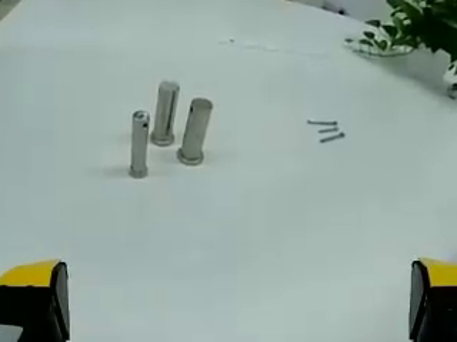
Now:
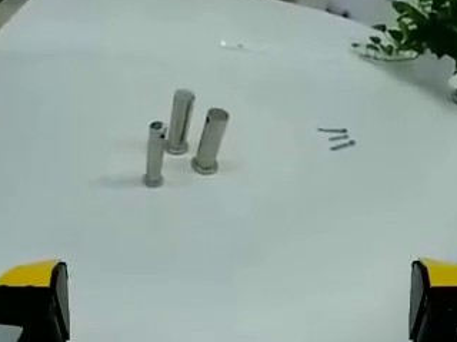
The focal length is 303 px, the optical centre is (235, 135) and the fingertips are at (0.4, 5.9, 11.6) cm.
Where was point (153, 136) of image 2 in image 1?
[136, 125]
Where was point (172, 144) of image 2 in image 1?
[157, 135]
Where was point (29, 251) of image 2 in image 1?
[23, 248]
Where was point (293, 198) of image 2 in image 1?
[281, 190]
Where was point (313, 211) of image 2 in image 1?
[301, 203]
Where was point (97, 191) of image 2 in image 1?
[84, 183]
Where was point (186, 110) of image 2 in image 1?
[171, 101]
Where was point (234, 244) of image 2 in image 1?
[220, 235]
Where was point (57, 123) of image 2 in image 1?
[48, 117]
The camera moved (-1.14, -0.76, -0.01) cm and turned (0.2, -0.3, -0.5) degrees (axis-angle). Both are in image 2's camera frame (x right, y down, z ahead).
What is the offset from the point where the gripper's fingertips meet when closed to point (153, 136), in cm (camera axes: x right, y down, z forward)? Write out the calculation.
Same point in image 1: (136, 125)
Lens distortion: too large to triangulate
Depth by eye ≈ 23.4 cm
Right of the camera ≈ -6.5 cm
Down from the camera ≈ 0.1 cm
From the fingertips = (right, down, depth) - fingertips = (-6.5, 0.1, 23.4) - (0.4, 5.9, 11.6) = (-6.9, -5.8, 11.8) cm
Would the fingertips close on that exact spot? no
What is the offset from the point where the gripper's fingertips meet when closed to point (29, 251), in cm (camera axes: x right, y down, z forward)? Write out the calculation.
Same point in image 1: (23, 248)
Lens distortion: too large to triangulate
Depth by eye ≈ 17.4 cm
Right of the camera ≈ -15.3 cm
Down from the camera ≈ 8.6 cm
From the fingertips = (right, down, depth) - fingertips = (-15.3, 8.6, 17.4) - (0.4, 5.9, 11.6) = (-15.7, 2.7, 5.8) cm
Would the fingertips close on that exact spot? no
